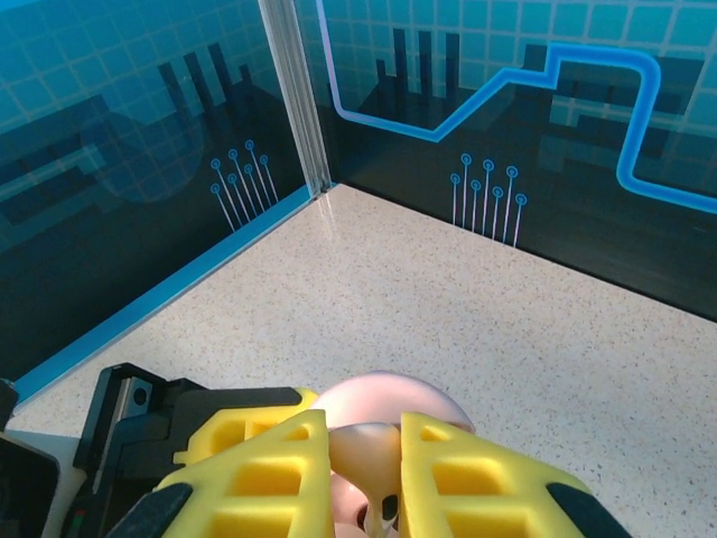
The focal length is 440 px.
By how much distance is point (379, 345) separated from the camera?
58.1 cm

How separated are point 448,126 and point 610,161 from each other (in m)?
0.23

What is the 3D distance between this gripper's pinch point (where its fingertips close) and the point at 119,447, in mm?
89

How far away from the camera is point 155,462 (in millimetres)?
128

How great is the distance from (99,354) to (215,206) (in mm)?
306

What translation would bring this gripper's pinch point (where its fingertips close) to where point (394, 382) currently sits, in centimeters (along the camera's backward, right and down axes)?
(-1.9, 0.8, -0.7)

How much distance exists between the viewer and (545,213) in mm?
617

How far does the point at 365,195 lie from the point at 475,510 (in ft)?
2.65

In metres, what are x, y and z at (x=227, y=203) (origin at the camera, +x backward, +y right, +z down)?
(-0.802, -0.242, -0.128)

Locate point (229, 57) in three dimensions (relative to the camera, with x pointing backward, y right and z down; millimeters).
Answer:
(-694, -209, -344)

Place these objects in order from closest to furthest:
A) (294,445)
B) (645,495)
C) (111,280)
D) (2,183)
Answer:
(294,445), (645,495), (2,183), (111,280)

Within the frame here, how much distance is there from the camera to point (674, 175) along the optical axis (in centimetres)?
47.6

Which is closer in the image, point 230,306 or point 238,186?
point 230,306

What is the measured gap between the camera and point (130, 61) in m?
0.59

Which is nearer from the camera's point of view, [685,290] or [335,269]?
[685,290]

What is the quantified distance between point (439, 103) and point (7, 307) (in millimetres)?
668

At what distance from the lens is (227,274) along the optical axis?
732mm

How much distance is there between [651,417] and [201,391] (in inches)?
19.54

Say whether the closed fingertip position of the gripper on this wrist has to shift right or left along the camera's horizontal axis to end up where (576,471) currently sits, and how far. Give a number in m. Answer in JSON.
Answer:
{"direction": "right", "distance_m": 0.214}

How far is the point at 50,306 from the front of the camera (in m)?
0.64

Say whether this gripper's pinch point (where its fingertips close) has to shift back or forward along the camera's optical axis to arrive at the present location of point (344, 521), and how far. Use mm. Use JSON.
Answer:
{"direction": "forward", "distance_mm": 18}

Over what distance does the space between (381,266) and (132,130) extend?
417mm

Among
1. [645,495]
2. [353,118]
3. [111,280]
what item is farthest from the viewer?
[353,118]

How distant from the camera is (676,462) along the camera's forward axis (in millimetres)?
426

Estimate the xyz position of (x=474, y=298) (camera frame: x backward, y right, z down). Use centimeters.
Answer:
(-61.7, 16.1, 3.5)

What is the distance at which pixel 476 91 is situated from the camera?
1.901 ft
